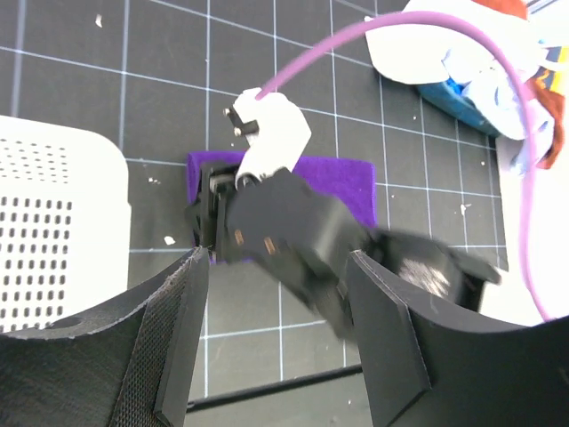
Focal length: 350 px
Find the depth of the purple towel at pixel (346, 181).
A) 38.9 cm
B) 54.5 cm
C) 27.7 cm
B)
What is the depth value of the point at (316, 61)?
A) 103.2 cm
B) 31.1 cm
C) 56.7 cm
C)
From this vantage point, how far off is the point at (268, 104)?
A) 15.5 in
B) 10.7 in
B)
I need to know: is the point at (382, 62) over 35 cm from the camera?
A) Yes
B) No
A)
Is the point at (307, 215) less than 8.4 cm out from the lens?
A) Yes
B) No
B)
